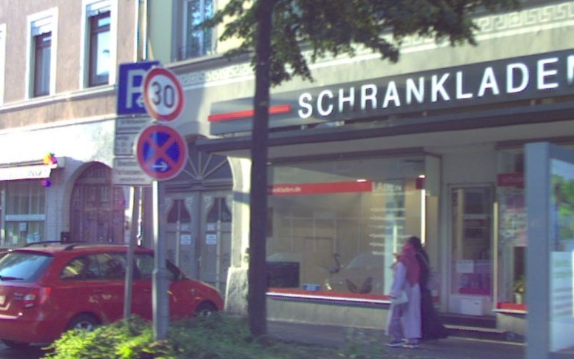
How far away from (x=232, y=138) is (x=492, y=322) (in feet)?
17.4

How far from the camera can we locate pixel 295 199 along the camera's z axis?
50.7 feet

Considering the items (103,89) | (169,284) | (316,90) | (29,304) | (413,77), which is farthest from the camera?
(103,89)

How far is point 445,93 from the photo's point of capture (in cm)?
1143

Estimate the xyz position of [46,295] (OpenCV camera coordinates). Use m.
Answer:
(-3.04, 1.43, 9.00)

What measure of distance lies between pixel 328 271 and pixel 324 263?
198 millimetres

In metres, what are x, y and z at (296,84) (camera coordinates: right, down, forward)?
(0.15, -1.80, 14.75)

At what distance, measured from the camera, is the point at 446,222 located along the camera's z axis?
1338 cm

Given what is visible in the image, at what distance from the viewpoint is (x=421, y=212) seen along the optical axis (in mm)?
15396

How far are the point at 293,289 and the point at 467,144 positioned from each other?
5058mm

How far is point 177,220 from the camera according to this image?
1663cm

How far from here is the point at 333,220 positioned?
55.0ft

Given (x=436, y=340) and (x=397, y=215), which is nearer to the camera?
(x=436, y=340)

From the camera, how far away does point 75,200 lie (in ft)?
61.9

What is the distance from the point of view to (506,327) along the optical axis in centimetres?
1202

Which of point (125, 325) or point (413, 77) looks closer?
point (125, 325)

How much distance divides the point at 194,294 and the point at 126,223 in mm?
6474

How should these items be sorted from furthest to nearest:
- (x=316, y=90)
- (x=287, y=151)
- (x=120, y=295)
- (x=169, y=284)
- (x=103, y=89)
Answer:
(x=103, y=89)
(x=287, y=151)
(x=316, y=90)
(x=169, y=284)
(x=120, y=295)

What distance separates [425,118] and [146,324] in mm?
5081

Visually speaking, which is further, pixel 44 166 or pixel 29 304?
pixel 44 166

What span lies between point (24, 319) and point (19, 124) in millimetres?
12442

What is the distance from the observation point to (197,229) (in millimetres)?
16261

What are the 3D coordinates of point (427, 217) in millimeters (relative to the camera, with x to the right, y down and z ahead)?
(2778, 761, 15315)
